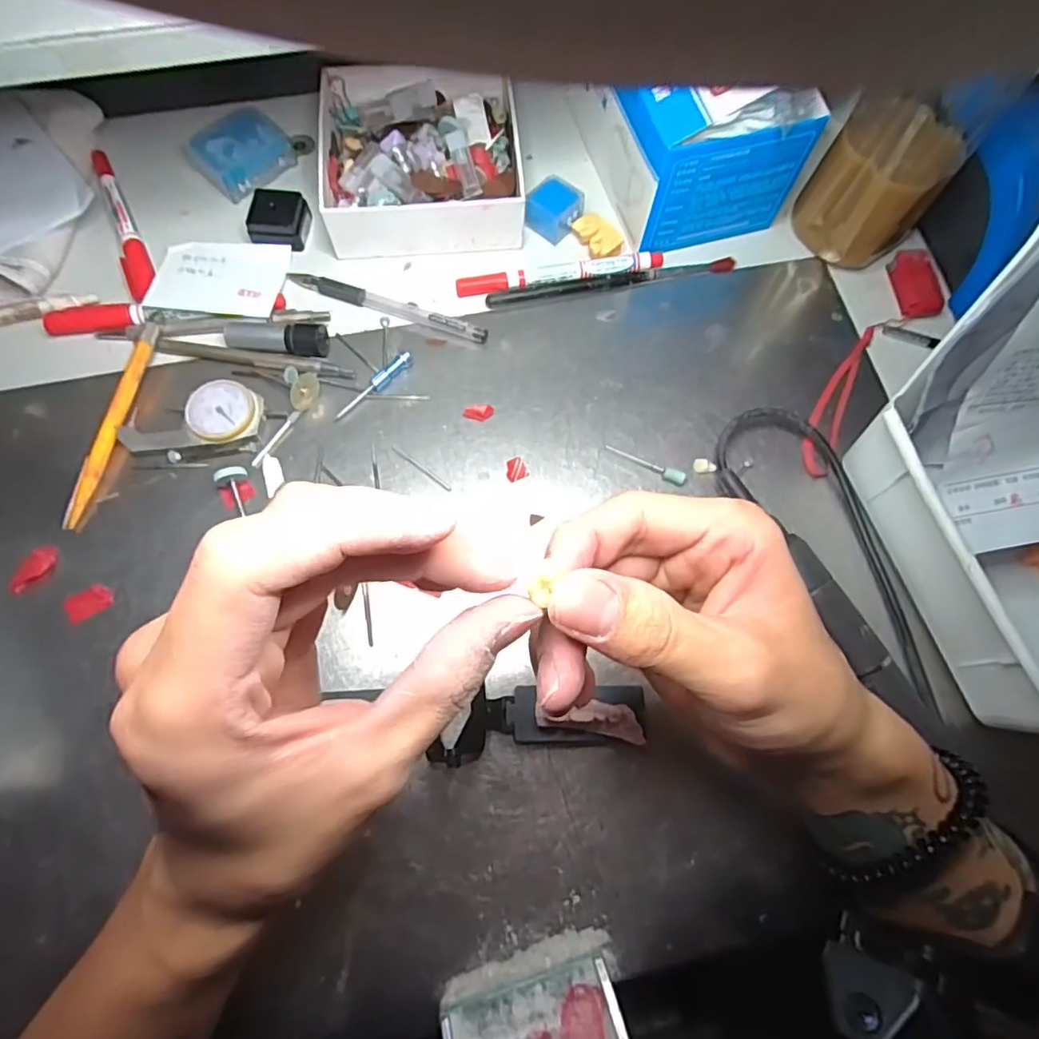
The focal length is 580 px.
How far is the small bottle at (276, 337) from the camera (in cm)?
35.1
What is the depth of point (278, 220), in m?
0.37
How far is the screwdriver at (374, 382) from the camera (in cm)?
34.8
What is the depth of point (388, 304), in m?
0.36
